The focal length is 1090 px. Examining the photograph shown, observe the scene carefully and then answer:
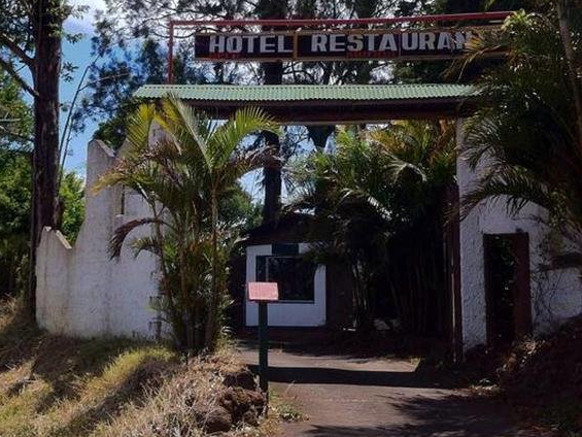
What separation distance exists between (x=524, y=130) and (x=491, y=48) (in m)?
1.31

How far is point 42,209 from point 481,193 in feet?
29.1

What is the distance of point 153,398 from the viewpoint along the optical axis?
11422 millimetres

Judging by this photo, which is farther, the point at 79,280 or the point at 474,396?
the point at 79,280

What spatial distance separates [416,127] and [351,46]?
182 cm

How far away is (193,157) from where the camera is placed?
12369 millimetres

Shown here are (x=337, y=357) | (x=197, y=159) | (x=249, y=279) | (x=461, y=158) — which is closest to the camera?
(x=197, y=159)

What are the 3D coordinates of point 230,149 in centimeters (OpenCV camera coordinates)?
(-69, -78, 1239)

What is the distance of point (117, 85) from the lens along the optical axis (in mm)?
31530

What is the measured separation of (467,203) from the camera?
13782mm

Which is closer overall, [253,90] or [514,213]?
[514,213]

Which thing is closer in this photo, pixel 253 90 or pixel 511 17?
pixel 511 17

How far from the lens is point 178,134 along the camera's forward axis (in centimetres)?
1237

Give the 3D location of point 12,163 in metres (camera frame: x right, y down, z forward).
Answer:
(-8.64, -1.70, 33.47)

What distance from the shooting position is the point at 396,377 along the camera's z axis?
15.5 meters

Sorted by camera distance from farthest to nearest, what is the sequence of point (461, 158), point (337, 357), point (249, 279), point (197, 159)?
point (249, 279) → point (337, 357) → point (461, 158) → point (197, 159)

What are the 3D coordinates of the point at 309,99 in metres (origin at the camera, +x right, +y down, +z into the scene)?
(0.27, -1.73, 15.95)

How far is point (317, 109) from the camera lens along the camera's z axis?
1639 cm

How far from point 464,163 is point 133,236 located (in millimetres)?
4765

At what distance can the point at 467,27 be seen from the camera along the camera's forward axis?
18578 millimetres

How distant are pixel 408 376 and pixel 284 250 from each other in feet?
33.2

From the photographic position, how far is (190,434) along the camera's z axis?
10.7m

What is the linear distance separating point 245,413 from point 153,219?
2.72 m
